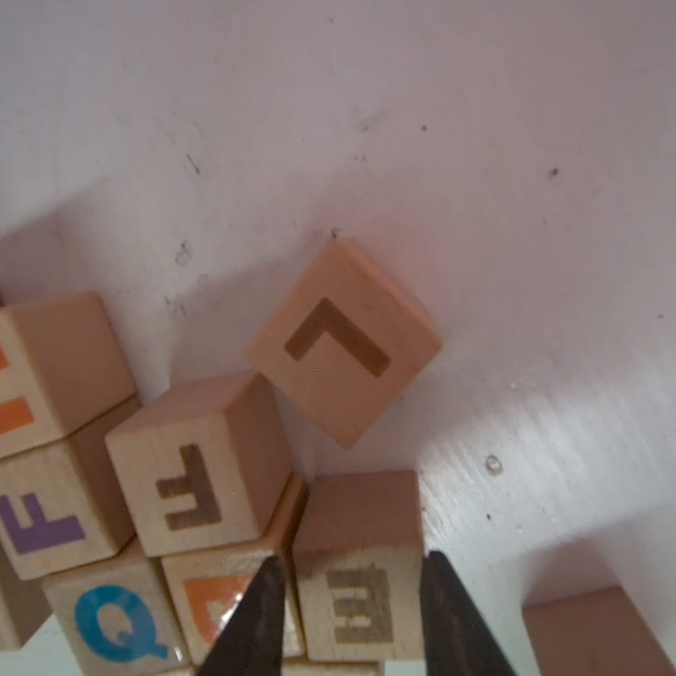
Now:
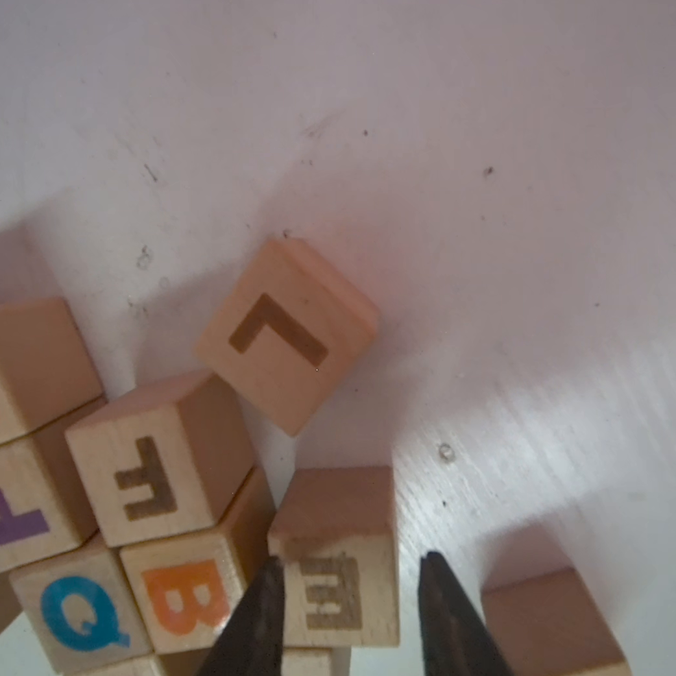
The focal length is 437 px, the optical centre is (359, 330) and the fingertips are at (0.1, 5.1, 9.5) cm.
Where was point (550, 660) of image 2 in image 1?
out of view
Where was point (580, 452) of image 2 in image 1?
[633, 468]
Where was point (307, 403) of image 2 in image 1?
[364, 414]
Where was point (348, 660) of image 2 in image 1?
[383, 675]
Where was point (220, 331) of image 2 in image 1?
[276, 337]
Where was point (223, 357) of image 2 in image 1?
[277, 364]
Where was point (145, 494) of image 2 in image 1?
[188, 504]
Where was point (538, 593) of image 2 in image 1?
[583, 610]
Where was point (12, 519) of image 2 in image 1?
[46, 524]
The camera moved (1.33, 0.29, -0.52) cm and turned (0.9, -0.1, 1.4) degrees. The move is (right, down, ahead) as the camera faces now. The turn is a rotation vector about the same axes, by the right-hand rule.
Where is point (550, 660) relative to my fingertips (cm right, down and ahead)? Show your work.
Same point in image 1: out of view, so can't triangulate
Depth ≈ 10.7 cm
Right of the camera ≈ 4.7 cm
Down from the camera ≈ 7.6 cm
Offset = (right, down, depth) - fingertips = (4.7, 7.6, 10.7) - (0.1, 5.1, 9.5) = (4.6, 2.5, 1.2) cm
Is that point where the fingertips would close? no
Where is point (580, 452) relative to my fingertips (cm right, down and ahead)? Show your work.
Same point in image 1: (633, 468)
Lens distortion: small
Without the rotation = (633, 468) rotated by (-0.9, 0.1, -1.4) degrees = (639, 469)
Disparity in x = 639 - 580 = 59 px
Pixels from centre = 639 - 359 = 280 px
Depth = (focal length * move right - pixels from centre * move ahead) / disparity = (437 * 1.33 - 280 * (-0.52)) / 59 = (581.21 - (-145.6)) / 59 = 726.81 / 59 = 12.3 cm
Right of the camera ≈ 6.2 cm
Down from the camera ≈ 3.2 cm
Offset = (right, down, depth) - fingertips = (6.2, 3.2, 12.3) - (0.1, 5.1, 9.5) = (6.1, -1.9, 2.8) cm
Is that point where the fingertips would close? no
